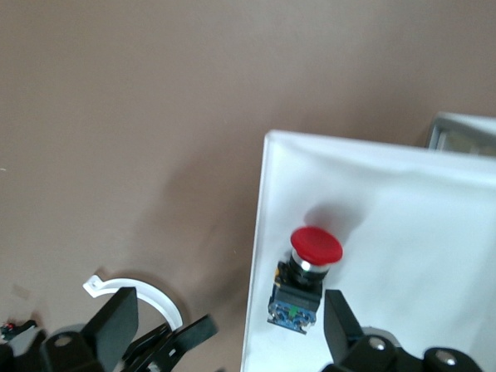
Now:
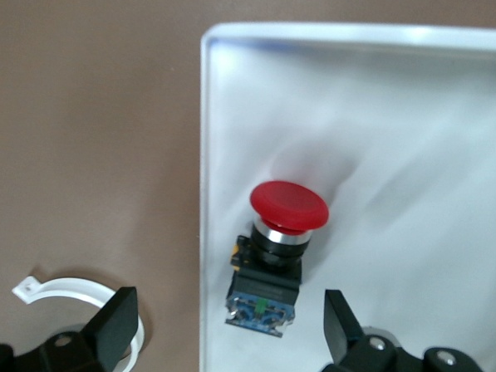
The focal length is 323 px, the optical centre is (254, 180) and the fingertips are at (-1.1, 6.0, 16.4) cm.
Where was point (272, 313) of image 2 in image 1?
[300, 317]
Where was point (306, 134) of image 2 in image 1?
[330, 198]
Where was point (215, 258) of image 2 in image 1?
[261, 275]
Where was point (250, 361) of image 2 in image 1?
[282, 351]
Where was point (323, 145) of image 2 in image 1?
[341, 205]
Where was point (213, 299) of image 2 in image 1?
[257, 304]
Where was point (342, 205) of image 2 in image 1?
[352, 245]
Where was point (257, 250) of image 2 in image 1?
[293, 273]
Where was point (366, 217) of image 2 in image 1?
[369, 254]
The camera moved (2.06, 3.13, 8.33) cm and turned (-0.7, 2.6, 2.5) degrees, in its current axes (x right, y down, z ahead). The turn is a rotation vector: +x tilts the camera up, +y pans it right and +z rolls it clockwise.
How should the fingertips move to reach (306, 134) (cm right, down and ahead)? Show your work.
In image 1: (330, 198)
Lens distortion: small
Corrected for the turn = (330, 198) rotated by (0.7, -2.6, -2.5) degrees = (315, 191)
Shift in y = 191 - 134 = 57 px
Pixels from centre = 191 - 180 = 11 px
Depth = (focal length * move down - pixels from centre * move ahead) / shift = (323 * 3.13 - 11 * 8.33) / 57 = (1010.99 - 91.63) / 57 = 919.36 / 57 = 16.1 cm
Right of the camera = (x - centre x) * depth / focal length = (306 - 254) * 16.1 / 323 = 2.6 cm
Down from the camera = (y - centre y) * depth / focal length = (134 - 180) * 16.1 / 323 = -2.3 cm
Offset = (right, down, depth) - fingertips = (2.6, -2.3, 16.1) - (-1.1, 6.0, 16.4) = (3.7, -8.3, -0.3) cm
If I closed now, would that point be between the fingertips? no
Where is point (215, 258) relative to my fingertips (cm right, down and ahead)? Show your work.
In image 1: (261, 275)
Lens distortion: small
Corrected for the turn = (261, 275) rotated by (0.7, -2.6, -2.5) degrees = (250, 271)
Shift in x = 250 - 215 = 35 px
Pixels from centre = 250 - 254 = -4 px
Depth = (focal length * move right - pixels from centre * move ahead) / shift = (323 * 2.06 - (-4) * 8.33) / 35 = (665.38 - (-33.32)) / 35 = 698.7 / 35 = 20.0 cm
Right of the camera = (x - centre x) * depth / focal length = (215 - 254) * 20.0 / 323 = -2.4 cm
Down from the camera = (y - centre y) * depth / focal length = (258 - 180) * 20.0 / 323 = 4.8 cm
Offset = (right, down, depth) - fingertips = (-2.4, 4.8, 20.0) - (-1.1, 6.0, 16.4) = (-1.3, -1.2, 3.6) cm
If I closed now, would that point be between the fingertips? no
